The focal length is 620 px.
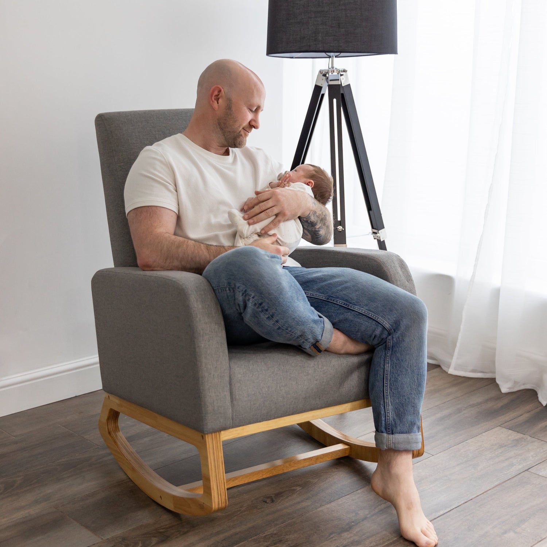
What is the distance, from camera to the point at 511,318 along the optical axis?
92.9 inches

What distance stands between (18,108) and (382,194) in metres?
1.54

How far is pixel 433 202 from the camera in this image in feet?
8.85

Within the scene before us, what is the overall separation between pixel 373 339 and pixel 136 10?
1582 millimetres

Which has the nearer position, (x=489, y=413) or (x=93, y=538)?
(x=93, y=538)

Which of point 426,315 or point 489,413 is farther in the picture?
point 489,413

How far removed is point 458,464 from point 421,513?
1.26ft

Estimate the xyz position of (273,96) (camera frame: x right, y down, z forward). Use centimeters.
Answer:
(0, -80, 281)

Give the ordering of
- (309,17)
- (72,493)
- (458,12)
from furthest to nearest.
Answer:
(458,12) > (309,17) > (72,493)

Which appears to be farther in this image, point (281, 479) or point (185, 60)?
point (185, 60)

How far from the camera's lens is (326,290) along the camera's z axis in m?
1.59

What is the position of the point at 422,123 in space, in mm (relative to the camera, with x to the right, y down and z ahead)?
(642, -646, 2684)

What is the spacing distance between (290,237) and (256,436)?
2.18 feet

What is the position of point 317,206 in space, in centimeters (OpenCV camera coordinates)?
(13, -20, 187)

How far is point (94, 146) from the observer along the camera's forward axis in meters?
2.31

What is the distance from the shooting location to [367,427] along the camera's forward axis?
204cm

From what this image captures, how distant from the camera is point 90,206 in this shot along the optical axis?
7.60 ft

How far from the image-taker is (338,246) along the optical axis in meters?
2.14

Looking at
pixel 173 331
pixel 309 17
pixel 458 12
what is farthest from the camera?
pixel 458 12

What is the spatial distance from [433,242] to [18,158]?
170cm

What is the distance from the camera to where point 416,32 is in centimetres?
263

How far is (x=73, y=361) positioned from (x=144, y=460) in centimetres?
67

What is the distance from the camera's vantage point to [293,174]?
1.93m
